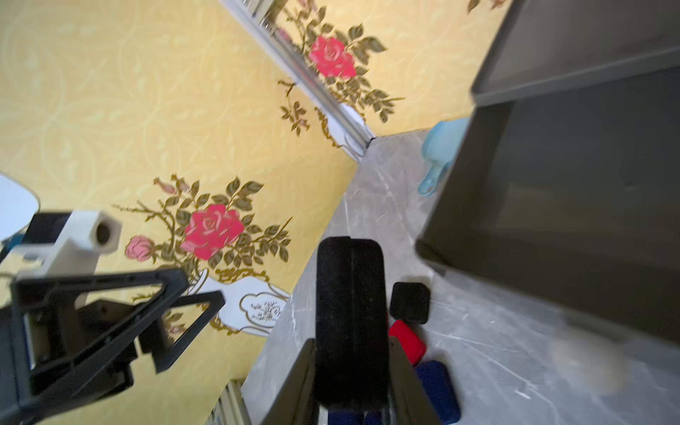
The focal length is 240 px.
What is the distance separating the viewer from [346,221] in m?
0.606

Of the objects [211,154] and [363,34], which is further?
[211,154]

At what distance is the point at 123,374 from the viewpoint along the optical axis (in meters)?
0.208

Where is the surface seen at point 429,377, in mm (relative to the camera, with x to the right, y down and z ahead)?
(101, 187, 292)

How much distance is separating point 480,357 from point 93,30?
0.762m

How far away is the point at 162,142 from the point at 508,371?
2.189 feet

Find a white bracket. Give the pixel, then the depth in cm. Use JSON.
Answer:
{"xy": [84, 235], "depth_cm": 19.7}

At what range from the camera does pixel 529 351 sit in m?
0.263

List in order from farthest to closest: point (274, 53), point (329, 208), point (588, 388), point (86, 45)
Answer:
point (329, 208) > point (274, 53) > point (86, 45) > point (588, 388)

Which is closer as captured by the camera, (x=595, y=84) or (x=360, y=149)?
(x=595, y=84)

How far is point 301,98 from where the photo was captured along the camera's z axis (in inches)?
25.98

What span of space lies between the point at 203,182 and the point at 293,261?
299mm

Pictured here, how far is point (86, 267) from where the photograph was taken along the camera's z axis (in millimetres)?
204

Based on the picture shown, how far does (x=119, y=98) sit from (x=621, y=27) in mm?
666

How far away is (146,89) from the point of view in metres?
0.462

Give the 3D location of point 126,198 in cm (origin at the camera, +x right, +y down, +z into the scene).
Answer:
(-42.7, -2.8, 46.2)

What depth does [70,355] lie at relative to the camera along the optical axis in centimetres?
13.1

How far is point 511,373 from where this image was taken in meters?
0.263
